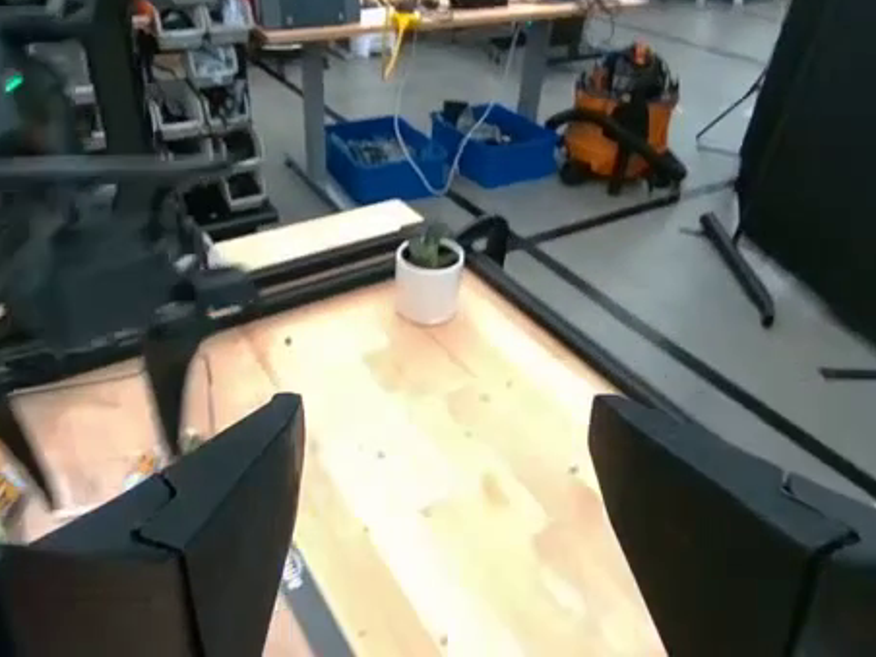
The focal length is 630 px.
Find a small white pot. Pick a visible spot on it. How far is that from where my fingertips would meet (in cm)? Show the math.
Where the fingertips would meet: pixel (449, 418), depth ≈ 10.9 cm
Small white pot: pixel (427, 287), depth ≈ 69.1 cm
Ahead = object depth - fingertip depth = 69.1 - 10.9 = 58.2 cm
Right of the fingertips ≈ 3.2 cm
Down from the fingertips ≈ -4.4 cm
Straight-line distance = sqrt(ahead^2 + right^2 + down^2) = sqrt(58.2^2 + 3.2^2 + (-4.4)^2) = 58.5 cm
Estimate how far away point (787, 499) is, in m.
0.068
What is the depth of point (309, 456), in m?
0.559
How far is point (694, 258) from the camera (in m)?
2.467
